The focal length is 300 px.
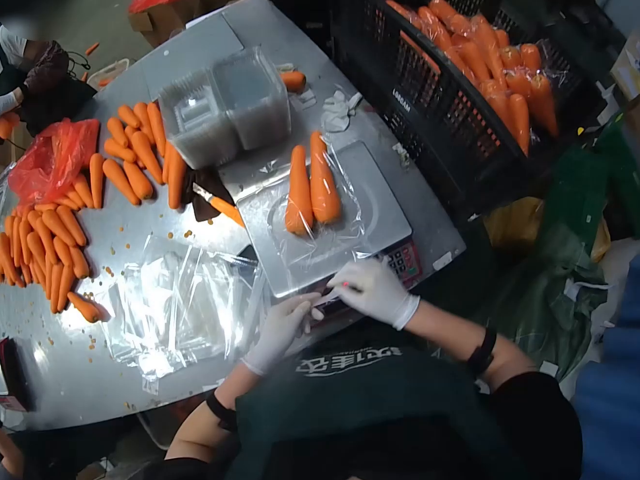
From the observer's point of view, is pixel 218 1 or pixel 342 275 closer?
pixel 342 275

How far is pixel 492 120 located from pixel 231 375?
56.6 centimetres

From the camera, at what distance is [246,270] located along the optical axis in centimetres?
67.8

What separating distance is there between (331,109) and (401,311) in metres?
0.521

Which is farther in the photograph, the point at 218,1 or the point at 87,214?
the point at 218,1

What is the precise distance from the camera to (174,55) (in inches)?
26.37

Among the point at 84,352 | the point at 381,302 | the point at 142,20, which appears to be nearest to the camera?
the point at 381,302

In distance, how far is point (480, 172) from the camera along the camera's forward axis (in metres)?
0.510

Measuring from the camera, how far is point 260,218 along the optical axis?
58.7cm

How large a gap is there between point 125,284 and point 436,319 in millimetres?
746

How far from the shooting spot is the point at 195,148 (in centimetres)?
58.8

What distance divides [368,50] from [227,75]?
0.335 meters

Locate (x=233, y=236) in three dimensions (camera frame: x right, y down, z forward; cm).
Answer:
(-20.6, -0.6, 69.7)

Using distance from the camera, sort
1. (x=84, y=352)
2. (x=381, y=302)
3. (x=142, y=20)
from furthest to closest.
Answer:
(x=142, y=20) > (x=84, y=352) > (x=381, y=302)

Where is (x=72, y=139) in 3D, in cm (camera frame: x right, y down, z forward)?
(-77.7, -31.1, 66.5)

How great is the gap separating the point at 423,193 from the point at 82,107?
1.180 meters

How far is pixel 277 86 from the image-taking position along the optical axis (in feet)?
1.830

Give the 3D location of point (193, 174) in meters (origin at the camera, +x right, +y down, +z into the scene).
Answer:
(-0.317, -0.164, 0.693)

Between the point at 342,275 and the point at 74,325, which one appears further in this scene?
the point at 74,325

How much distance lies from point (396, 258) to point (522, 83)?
1.698 feet

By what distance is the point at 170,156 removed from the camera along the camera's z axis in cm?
68.8

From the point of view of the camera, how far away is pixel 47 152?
78.9 centimetres

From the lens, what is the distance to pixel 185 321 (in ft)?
2.123
